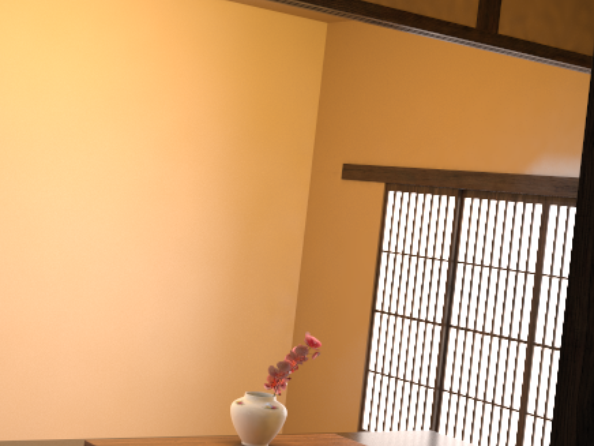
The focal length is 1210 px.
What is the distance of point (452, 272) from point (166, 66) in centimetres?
220

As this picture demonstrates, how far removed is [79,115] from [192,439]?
12.0 feet

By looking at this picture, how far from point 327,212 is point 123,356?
5.48 feet

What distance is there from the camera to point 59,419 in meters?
7.33

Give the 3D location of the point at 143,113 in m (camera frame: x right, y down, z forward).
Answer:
(-0.95, -0.68, 7.50)

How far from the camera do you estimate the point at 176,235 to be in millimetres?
7707

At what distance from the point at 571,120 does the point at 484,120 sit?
0.66 metres

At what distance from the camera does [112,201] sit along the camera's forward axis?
7424 mm

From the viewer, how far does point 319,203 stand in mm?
8186

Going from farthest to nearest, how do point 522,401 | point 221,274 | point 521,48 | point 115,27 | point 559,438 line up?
1. point 221,274
2. point 115,27
3. point 522,401
4. point 521,48
5. point 559,438

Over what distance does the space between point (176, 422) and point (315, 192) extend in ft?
5.88

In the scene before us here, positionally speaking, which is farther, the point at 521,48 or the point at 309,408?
the point at 309,408

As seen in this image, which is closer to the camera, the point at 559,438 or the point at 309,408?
the point at 559,438

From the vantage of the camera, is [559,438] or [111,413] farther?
[111,413]

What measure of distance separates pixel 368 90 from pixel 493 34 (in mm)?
3549

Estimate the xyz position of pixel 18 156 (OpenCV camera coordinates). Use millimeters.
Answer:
(-1629, -391, 7046)

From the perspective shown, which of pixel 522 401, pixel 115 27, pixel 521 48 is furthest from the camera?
pixel 115 27

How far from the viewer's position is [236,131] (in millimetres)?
7908

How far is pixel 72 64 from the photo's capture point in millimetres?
7203

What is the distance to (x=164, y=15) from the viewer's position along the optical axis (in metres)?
7.53

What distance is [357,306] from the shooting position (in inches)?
306

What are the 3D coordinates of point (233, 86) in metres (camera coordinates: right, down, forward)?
(-0.41, -0.89, 7.87)

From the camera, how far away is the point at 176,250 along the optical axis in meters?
7.72
